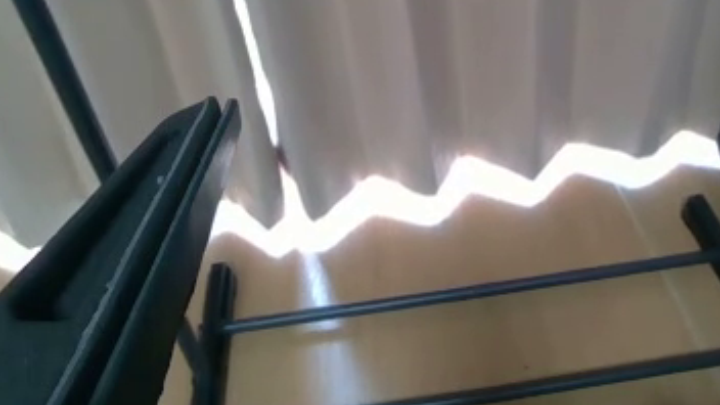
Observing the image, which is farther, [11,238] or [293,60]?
[11,238]

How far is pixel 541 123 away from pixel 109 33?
0.62 metres

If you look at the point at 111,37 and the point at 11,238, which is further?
the point at 11,238

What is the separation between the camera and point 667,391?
2.646 ft

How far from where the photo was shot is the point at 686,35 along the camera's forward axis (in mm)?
899

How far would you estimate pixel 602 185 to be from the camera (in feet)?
3.48

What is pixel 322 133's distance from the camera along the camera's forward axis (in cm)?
99.1

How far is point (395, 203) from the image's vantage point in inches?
42.60

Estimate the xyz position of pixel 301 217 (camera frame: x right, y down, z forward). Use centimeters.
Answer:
(-9.0, 2.0, 107.8)

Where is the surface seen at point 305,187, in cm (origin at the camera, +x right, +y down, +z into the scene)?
(-8.1, -2.8, 103.8)

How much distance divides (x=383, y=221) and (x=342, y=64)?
27.8 cm

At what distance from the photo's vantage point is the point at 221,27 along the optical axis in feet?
2.79

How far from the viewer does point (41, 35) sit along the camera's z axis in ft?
1.76

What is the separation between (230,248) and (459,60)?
18.46 inches

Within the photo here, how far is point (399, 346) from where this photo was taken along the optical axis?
3.001 feet

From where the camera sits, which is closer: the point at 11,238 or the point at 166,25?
the point at 166,25

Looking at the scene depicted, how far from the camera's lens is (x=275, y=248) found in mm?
1075

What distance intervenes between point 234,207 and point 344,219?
180 millimetres

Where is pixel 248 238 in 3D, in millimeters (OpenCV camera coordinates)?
(-175, 53, 1093)

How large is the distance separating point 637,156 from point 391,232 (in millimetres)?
421

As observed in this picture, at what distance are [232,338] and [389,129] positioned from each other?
372 millimetres
